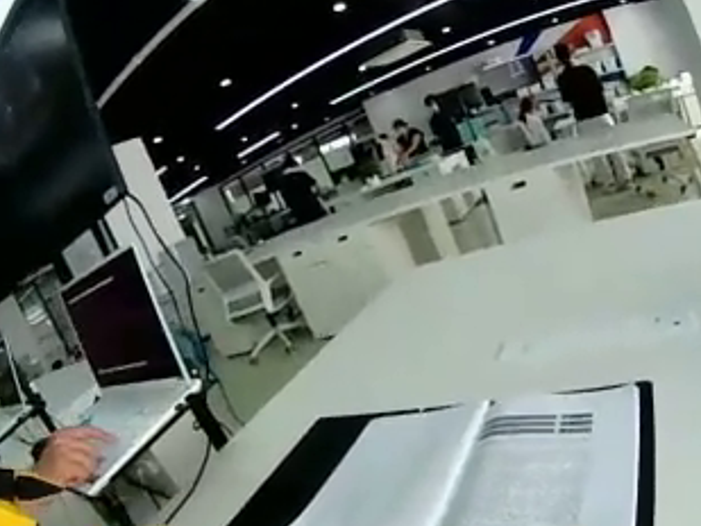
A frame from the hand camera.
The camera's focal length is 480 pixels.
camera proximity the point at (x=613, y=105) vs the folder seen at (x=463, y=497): The folder seen at (x=463, y=497)
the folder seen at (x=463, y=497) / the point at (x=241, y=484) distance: 359 millimetres
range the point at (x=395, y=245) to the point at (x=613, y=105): 2933 millimetres
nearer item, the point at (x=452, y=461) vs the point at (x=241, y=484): The point at (x=452, y=461)
